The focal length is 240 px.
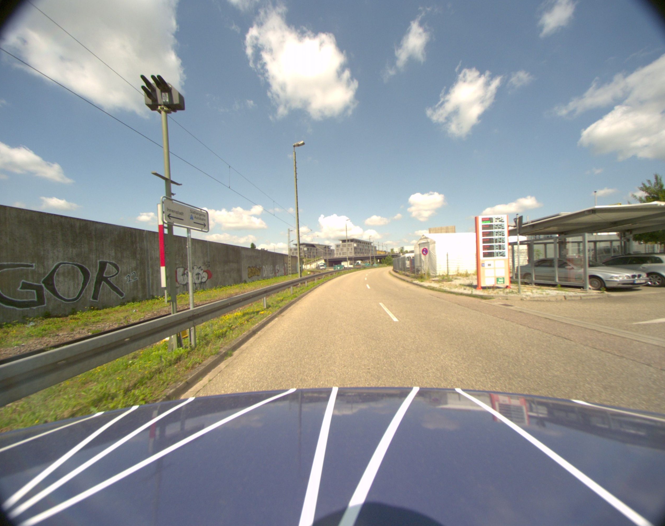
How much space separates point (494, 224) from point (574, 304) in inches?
181

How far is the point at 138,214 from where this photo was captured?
409 cm

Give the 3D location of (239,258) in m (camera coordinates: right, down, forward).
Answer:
(-9.68, -0.49, 25.13)

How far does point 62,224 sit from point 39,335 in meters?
5.00

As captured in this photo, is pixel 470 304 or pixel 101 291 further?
pixel 101 291

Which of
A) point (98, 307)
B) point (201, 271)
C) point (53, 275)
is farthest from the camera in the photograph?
point (201, 271)

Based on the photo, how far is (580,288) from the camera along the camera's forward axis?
9.55 m

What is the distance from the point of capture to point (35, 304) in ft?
28.9

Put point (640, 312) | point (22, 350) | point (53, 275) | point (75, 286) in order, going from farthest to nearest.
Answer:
point (75, 286)
point (53, 275)
point (640, 312)
point (22, 350)

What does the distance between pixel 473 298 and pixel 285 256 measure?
36745mm

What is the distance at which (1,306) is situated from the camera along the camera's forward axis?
794 centimetres

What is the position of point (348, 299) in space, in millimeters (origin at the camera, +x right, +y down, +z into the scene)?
(759, 1732, 11183)

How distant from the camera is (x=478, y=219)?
37.5ft

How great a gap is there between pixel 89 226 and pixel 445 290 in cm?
1765

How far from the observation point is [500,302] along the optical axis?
948 centimetres

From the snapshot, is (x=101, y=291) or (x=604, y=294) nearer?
(x=604, y=294)

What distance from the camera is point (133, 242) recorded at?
12.9 metres

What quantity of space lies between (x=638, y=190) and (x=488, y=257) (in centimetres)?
1797

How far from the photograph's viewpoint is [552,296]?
944cm

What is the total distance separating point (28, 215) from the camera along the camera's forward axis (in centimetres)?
874

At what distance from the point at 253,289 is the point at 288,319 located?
13.5 m

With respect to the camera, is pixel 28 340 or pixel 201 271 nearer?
pixel 28 340

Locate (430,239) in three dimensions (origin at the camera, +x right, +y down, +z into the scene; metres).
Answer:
(8.70, -2.05, 21.07)
